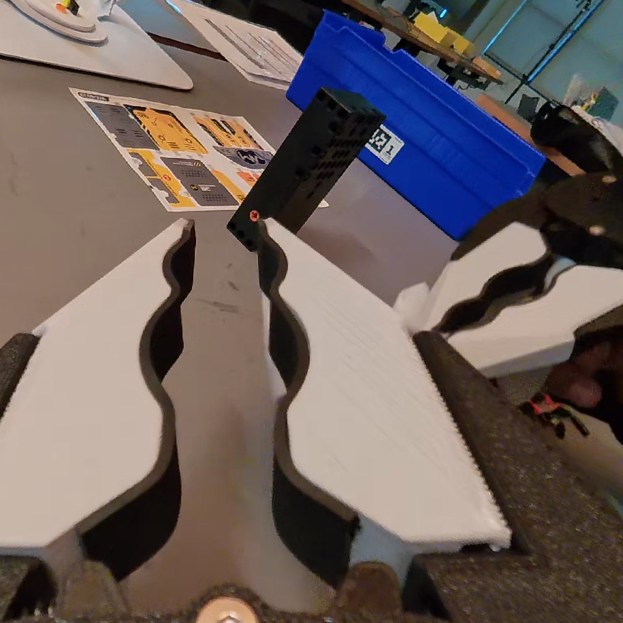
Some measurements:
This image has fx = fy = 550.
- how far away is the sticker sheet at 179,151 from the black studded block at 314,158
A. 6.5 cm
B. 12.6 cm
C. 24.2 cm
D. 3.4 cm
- B.
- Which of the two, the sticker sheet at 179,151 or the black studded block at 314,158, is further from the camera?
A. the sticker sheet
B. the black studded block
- A.
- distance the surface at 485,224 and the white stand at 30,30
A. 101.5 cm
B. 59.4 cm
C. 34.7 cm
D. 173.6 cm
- C.
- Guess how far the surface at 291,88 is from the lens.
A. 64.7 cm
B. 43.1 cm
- A.
